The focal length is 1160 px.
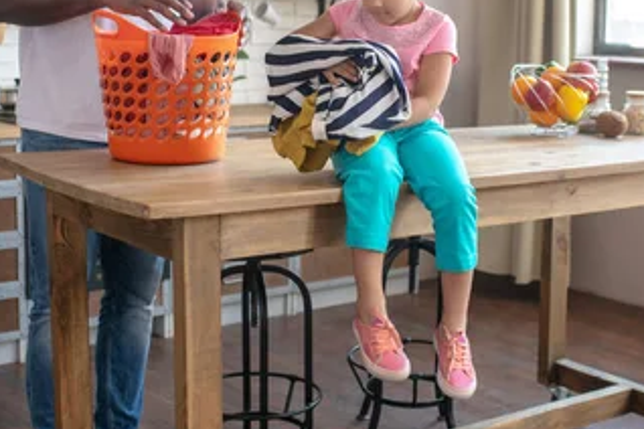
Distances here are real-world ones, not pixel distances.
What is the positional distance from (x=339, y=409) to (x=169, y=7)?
5.85 feet

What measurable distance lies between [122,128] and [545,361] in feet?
6.10

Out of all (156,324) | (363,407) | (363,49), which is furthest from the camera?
(156,324)

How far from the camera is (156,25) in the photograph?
7.78 ft

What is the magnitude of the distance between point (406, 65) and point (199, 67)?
0.50m

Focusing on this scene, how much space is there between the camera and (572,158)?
278cm

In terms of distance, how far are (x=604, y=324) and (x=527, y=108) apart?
1.90 m

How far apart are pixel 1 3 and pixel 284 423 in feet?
5.48

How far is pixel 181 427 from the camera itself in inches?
87.4

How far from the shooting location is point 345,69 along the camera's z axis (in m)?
2.27

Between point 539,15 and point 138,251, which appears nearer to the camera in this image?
point 138,251

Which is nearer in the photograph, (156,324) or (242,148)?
(242,148)

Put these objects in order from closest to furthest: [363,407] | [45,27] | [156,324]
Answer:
1. [45,27]
2. [363,407]
3. [156,324]

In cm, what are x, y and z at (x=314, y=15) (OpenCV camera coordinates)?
(-3, -96, 556)

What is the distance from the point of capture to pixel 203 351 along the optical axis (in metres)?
2.18

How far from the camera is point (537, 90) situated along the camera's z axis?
122 inches

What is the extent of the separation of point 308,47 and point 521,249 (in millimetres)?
3143

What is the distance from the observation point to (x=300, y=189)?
2.25 metres

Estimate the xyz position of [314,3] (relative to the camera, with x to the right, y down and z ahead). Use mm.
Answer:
(-35, -1021, 5554)

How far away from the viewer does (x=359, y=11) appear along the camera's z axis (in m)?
2.59

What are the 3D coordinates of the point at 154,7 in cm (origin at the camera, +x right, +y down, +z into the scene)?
(-34, -42, 235)

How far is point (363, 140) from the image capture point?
2.29 metres

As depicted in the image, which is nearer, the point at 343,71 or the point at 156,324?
the point at 343,71
